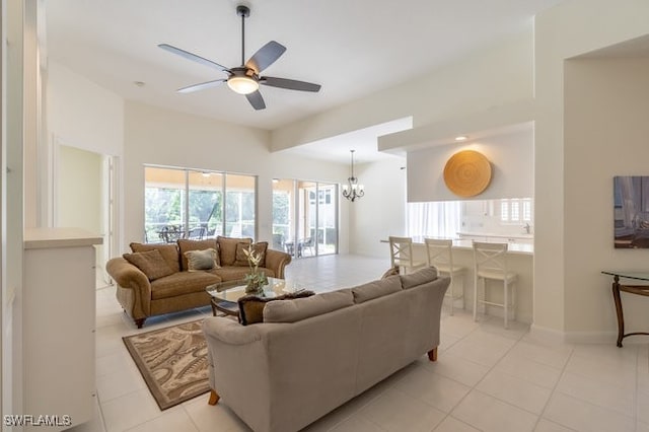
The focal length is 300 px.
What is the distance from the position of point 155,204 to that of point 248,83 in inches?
167

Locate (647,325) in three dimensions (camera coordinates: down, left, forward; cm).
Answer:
(112, -332, 308)

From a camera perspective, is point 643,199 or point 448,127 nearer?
point 643,199

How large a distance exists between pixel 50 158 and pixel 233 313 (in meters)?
3.50

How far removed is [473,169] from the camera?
4.37 meters

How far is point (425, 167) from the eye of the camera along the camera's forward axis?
496 cm

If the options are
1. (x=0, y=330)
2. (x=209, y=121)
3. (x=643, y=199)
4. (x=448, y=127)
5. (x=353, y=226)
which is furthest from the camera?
(x=353, y=226)

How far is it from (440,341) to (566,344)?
1.28m

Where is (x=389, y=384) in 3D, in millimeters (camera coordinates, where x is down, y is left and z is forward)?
(1358, -526, 2408)

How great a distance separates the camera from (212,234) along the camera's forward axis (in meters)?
7.08

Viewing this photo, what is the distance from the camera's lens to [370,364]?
2.18m

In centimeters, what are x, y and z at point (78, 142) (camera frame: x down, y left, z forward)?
(-112, 376, 457)

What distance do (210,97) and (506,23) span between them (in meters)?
4.66

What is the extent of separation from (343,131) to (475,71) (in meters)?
2.46

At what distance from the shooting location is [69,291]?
1715mm

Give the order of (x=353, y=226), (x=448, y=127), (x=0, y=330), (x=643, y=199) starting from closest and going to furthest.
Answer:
(x=0, y=330), (x=643, y=199), (x=448, y=127), (x=353, y=226)

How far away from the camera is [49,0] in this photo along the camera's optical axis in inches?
117

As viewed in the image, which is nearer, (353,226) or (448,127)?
(448,127)

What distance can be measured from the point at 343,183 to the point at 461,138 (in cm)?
576

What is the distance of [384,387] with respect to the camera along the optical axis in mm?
2365

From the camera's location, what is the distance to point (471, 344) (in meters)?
3.17

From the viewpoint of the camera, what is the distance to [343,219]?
394 inches

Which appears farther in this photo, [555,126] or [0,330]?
[555,126]
